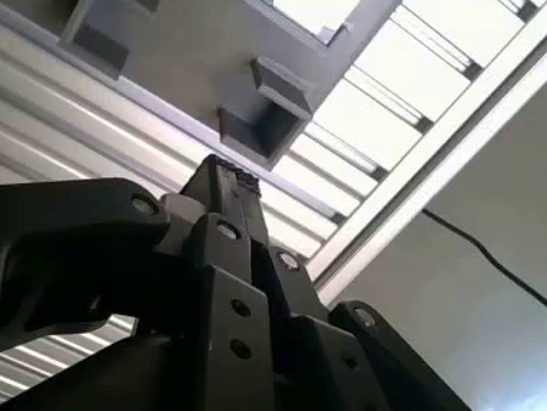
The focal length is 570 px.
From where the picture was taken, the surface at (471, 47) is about 0.332 metres away.
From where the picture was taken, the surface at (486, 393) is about 1.748 metres away.
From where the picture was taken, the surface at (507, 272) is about 1.467 metres away.
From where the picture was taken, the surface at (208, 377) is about 0.073 metres away.
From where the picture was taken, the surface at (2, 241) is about 0.078 metres away.
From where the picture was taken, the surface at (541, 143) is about 1.320 metres away.
